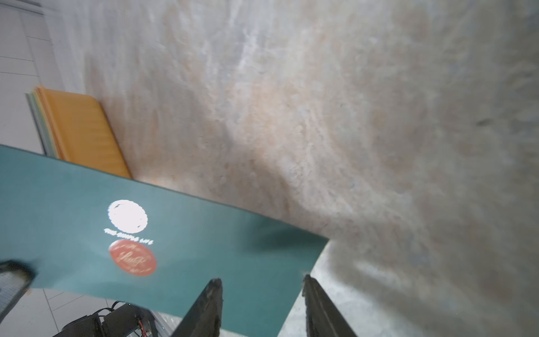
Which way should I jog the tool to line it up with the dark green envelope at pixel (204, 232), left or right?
left
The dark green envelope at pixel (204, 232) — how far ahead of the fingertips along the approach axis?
4.0 cm
